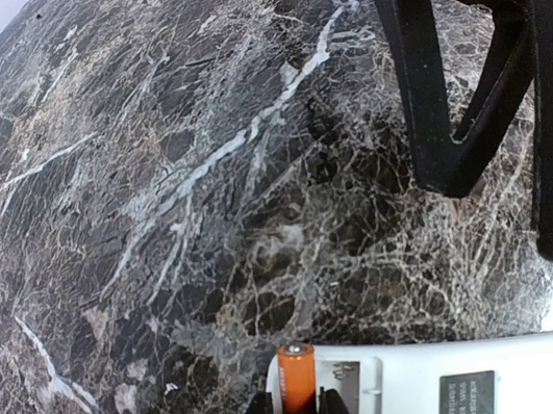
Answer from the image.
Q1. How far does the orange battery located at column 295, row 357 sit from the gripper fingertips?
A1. 0.018 meters.

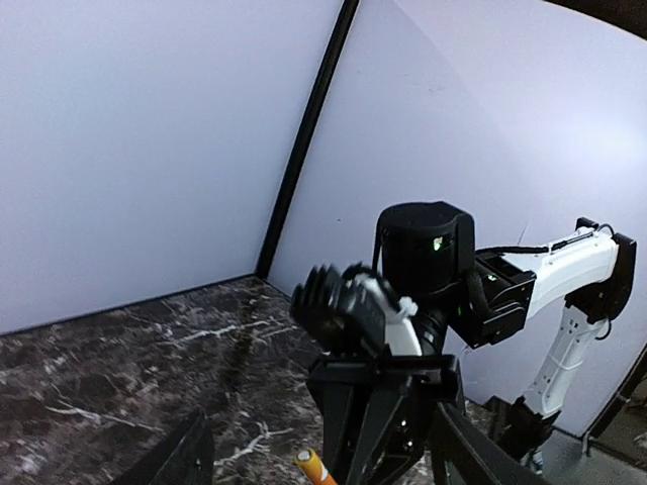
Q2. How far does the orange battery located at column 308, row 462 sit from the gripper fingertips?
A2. 0.047 meters.

